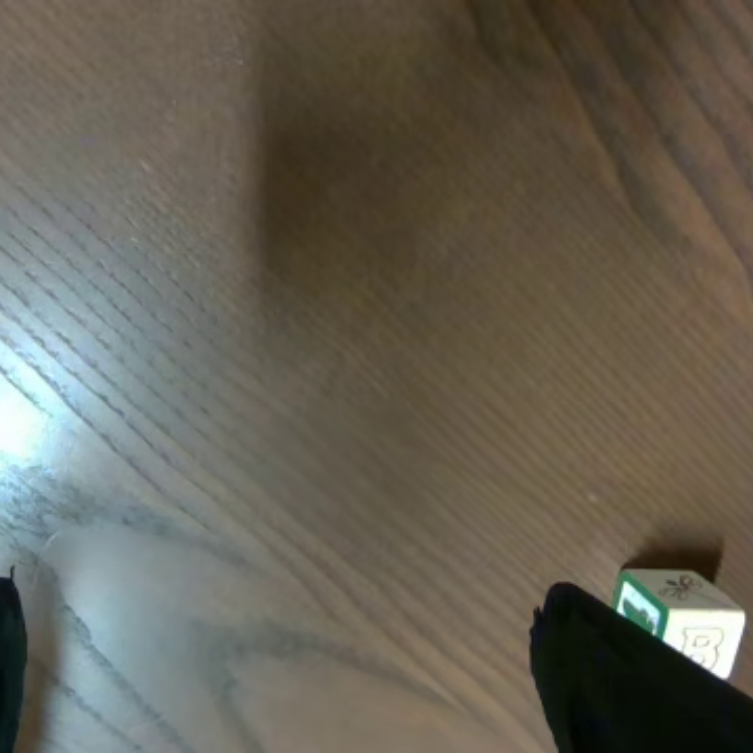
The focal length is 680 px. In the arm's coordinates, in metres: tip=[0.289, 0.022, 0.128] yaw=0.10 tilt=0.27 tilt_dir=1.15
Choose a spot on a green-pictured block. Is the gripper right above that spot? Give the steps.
Green-pictured block: pixel (685, 620)
Where the gripper would land: (222, 386)
Offset right in the image ≈ 0.158 m
Offset up in the image ≈ -0.080 m
Image right, in the arm's axes = (cos(yaw), sin(yaw)) = (cos(0.10), sin(0.10)) = (0.995, 0.100)
Image up, in the arm's axes = (-sin(yaw), cos(yaw)) = (-0.100, 0.995)
Move = offset right × image right + offset up × image up = 0.158 × (0.995, 0.100) + (-0.080) × (-0.100, 0.995) = (0.165, -0.064) m
Target = tip + move = (0.289, 0.022) + (0.165, -0.064) = (0.454, -0.042) m
Length of the move = √(0.165² + (-0.064)²) = 0.177 m
Lined up (within 0.02 m)? 0.177 ≥ 0.02, so no
